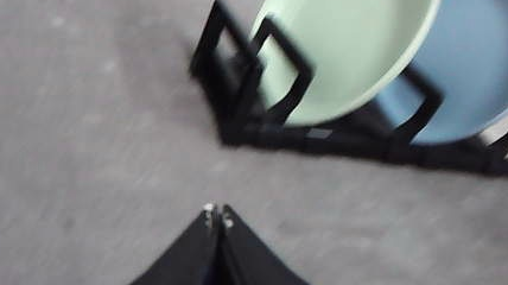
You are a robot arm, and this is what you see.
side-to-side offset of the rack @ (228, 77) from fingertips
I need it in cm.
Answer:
0.9 cm right.
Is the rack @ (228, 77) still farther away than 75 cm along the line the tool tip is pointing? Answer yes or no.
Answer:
No.
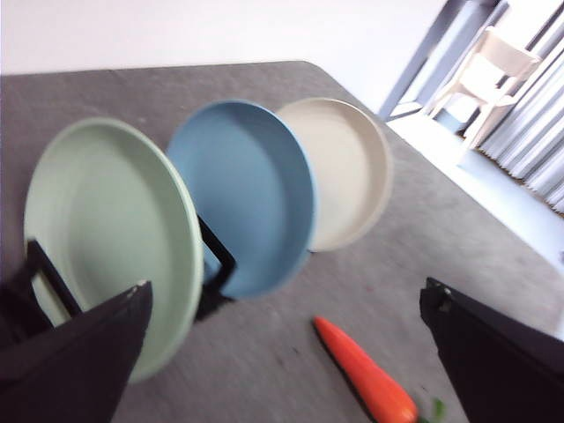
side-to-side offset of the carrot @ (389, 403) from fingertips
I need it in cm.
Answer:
10.2 cm right.
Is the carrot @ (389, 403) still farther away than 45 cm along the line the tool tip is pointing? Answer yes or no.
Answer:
No.
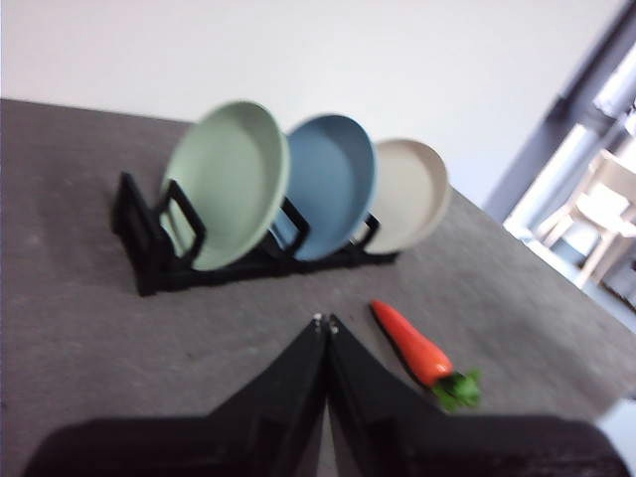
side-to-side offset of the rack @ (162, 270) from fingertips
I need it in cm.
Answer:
17.1 cm left.
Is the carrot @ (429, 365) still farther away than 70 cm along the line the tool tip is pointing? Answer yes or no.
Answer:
No.
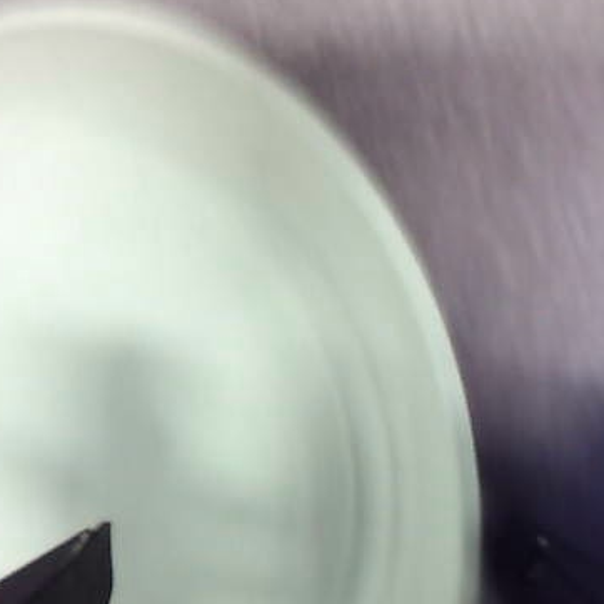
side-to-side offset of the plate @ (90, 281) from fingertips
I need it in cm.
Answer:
4.9 cm left.
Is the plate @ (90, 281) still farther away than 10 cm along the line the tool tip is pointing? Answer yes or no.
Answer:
No.
